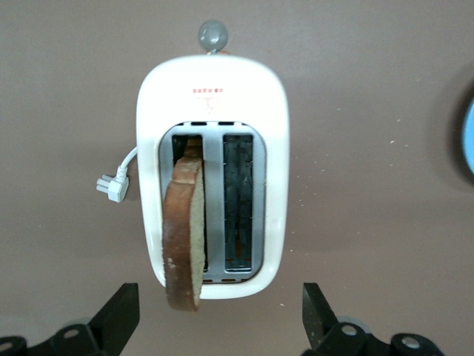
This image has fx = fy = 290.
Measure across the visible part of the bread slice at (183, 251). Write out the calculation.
Actual size ≈ 11.4 cm
Endpoints: (182, 157), (184, 310)
Size in the image = √((184 − 182)² + (310 − 157)²) = 153 px
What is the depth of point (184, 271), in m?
0.18
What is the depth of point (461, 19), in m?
0.36
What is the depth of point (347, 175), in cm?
41.2
